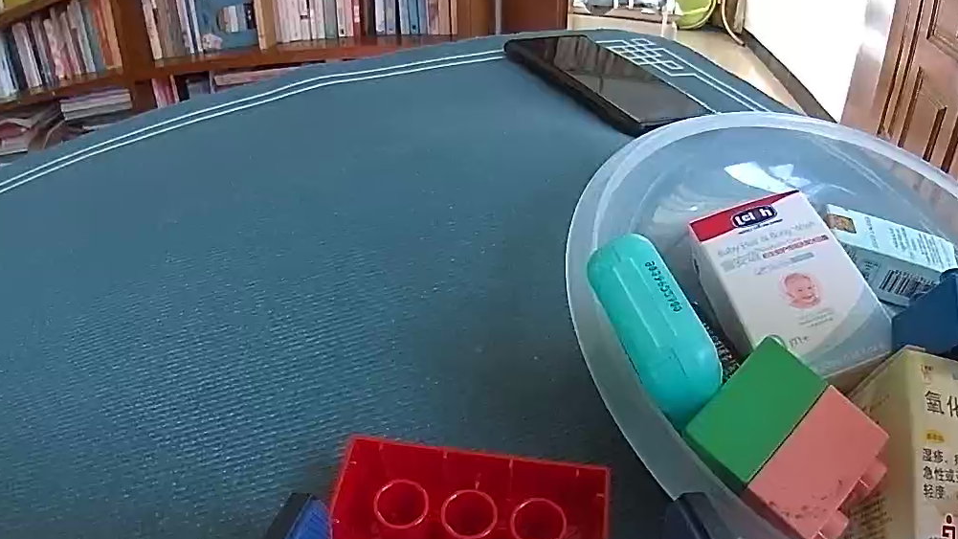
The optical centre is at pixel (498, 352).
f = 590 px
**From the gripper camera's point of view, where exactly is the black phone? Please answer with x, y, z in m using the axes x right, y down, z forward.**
(0.068, -0.182, 0.357)

